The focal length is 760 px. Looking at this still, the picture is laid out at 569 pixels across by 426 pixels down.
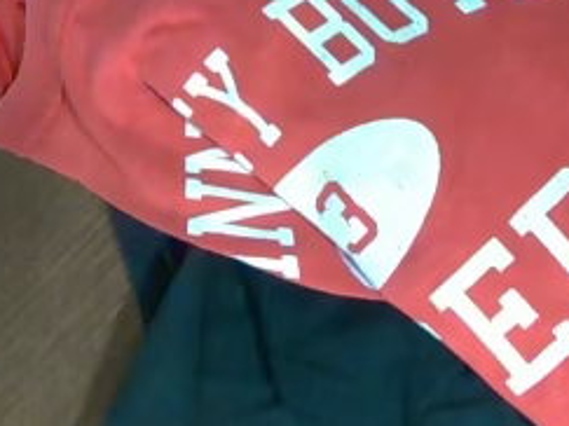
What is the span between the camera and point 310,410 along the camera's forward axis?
302 millimetres

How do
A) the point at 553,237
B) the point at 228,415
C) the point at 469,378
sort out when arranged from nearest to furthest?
the point at 553,237, the point at 469,378, the point at 228,415

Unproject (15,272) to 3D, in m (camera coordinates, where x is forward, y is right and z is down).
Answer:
(0.336, -0.116, 0.026)

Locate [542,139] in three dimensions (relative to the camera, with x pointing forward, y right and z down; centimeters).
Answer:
(26.8, 9.2, -2.6)

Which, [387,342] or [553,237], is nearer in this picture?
[553,237]

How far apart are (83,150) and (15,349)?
3.62 inches

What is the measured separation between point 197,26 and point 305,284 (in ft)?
0.352

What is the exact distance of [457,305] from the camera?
10.86 inches

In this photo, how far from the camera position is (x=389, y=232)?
28.2 cm

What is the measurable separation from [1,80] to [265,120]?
0.400 feet

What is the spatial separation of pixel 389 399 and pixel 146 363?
9.9 cm

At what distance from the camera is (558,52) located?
27.2cm

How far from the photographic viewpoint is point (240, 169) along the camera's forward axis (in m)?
0.308

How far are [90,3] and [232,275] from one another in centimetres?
12.1

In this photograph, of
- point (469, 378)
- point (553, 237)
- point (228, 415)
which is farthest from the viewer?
point (228, 415)

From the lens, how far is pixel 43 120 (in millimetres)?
329

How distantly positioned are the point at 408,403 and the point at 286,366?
0.051 metres

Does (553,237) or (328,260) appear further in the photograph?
(328,260)

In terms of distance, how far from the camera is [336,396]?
29.9 centimetres

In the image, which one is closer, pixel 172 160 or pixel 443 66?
pixel 443 66

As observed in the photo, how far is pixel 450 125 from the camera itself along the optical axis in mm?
274

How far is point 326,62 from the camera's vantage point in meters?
0.286

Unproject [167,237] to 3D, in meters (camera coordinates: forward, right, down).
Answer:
(0.320, -0.048, 0.011)
